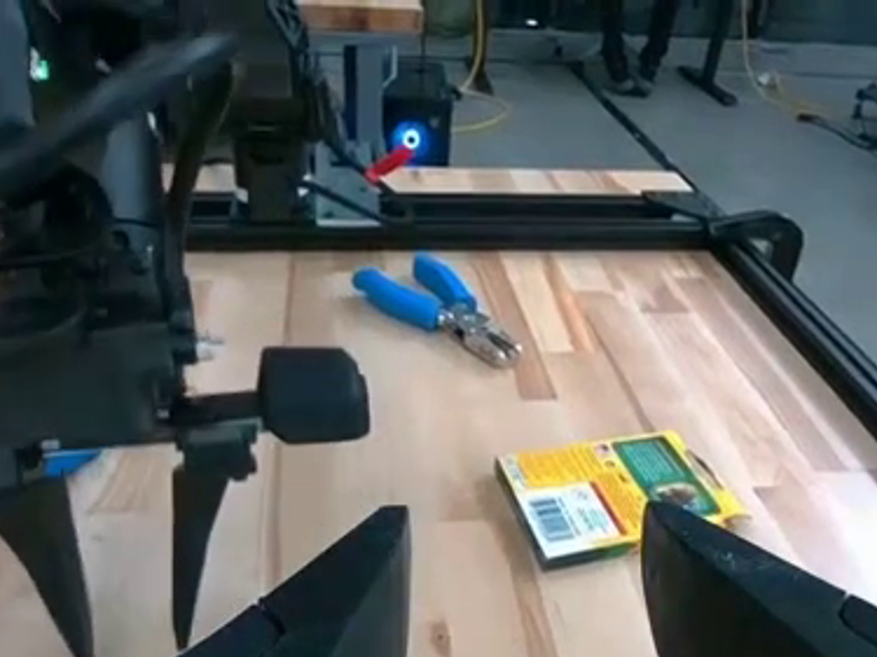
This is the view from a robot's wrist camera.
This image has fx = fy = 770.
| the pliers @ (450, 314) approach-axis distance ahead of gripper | 41.3 centimeters |
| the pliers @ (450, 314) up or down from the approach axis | down |
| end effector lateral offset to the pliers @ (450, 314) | left by 2.4 centimeters |
